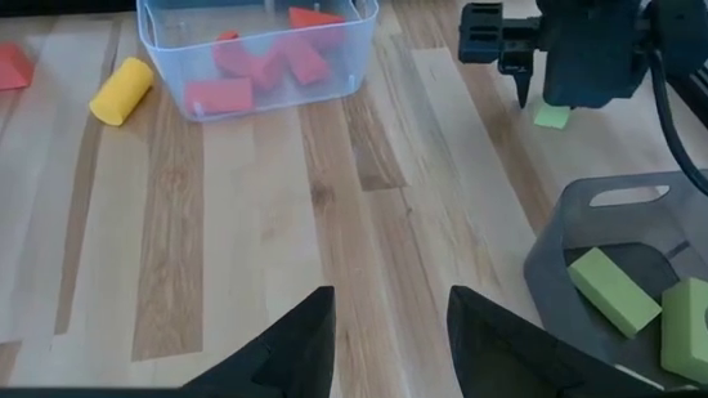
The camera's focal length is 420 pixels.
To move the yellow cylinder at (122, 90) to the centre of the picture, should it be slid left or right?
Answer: right
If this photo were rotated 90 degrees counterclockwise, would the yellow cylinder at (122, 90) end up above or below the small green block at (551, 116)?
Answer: below
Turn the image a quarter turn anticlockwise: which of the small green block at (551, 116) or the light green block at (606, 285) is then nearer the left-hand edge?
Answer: the small green block
